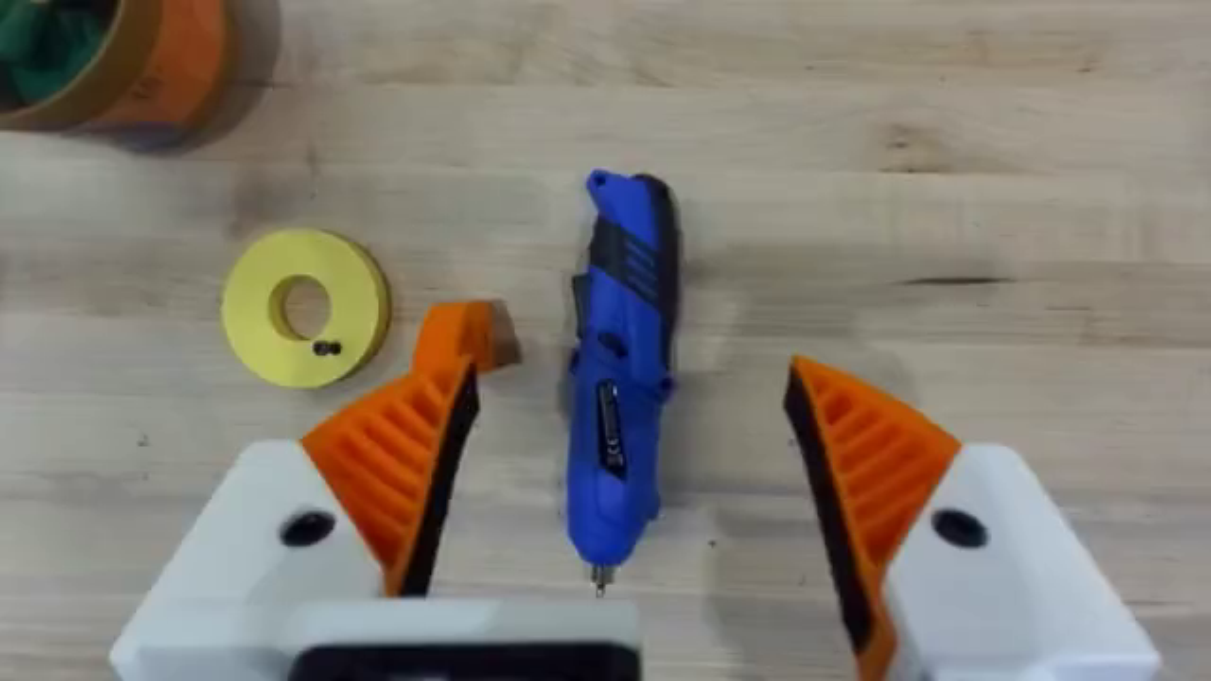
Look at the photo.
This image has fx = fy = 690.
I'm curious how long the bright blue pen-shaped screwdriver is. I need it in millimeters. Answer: 215 mm.
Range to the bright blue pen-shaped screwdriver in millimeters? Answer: 346 mm.
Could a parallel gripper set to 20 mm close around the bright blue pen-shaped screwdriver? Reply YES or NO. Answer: NO.
